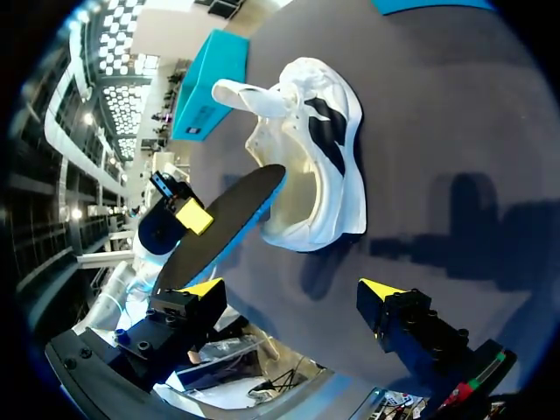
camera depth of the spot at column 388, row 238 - 20.3cm
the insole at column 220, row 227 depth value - 14.6cm
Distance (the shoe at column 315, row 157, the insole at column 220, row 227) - 10.5cm
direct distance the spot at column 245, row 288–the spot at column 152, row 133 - 858.7cm
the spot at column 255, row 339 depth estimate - 205.0cm
